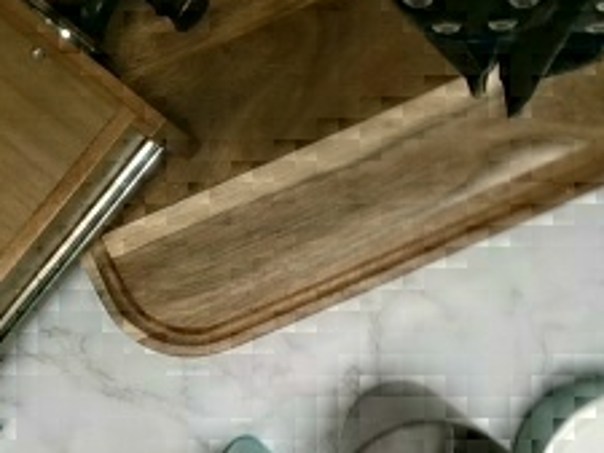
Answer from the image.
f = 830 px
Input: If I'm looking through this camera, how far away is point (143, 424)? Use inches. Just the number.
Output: 19.5
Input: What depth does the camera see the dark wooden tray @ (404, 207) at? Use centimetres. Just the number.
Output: 48.1
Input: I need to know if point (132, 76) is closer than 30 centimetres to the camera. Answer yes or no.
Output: no
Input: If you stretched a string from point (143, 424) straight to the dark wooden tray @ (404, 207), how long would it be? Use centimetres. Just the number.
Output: 20.1
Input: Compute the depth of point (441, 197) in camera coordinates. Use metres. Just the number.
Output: 0.481
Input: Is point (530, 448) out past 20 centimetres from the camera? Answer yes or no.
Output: yes
